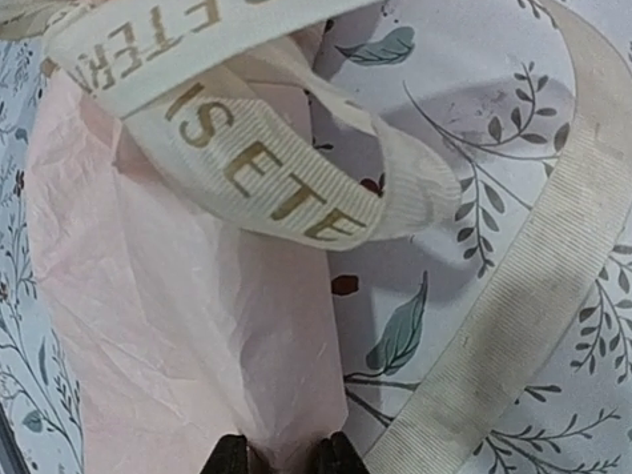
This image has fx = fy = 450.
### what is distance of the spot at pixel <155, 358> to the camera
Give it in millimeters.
134 mm

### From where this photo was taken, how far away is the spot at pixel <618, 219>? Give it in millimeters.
101 mm

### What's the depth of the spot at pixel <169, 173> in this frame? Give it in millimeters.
82 mm

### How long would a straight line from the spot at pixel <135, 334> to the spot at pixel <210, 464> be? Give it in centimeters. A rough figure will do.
7 cm

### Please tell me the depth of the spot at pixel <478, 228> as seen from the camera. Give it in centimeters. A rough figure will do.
12 cm

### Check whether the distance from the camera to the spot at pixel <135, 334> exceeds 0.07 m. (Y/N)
Y

